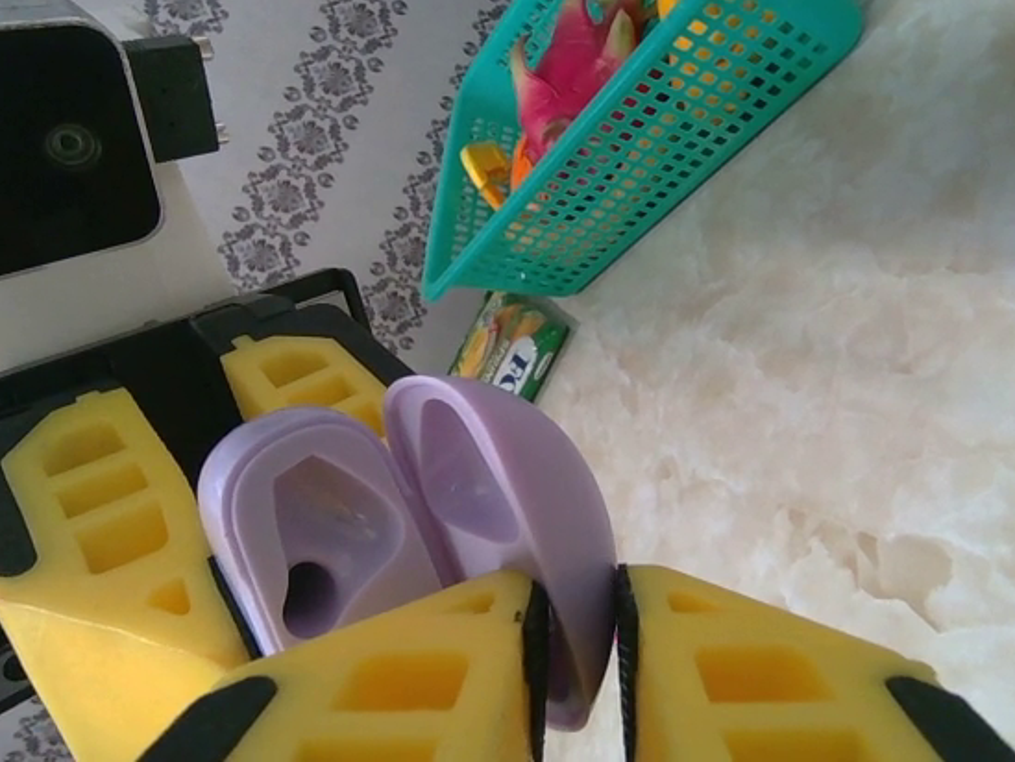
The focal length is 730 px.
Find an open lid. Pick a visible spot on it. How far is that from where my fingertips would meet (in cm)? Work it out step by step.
Where the fingertips would meet: at (585, 600), depth ≈ 9.3 cm
Open lid: at (509, 505), depth ≈ 8.5 cm
Forward = object depth - fingertip depth = 8.5 - 9.3 = -0.8 cm
Right of the fingertips ≈ -0.9 cm
Down from the fingertips ≈ -1.4 cm
Straight-line distance = sqrt(forward^2 + right^2 + down^2) = sqrt((-0.8)^2 + (-0.9)^2 + (-1.4)^2) = 1.8 cm
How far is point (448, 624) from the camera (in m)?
0.073
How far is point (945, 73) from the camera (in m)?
0.322
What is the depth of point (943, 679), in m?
0.234
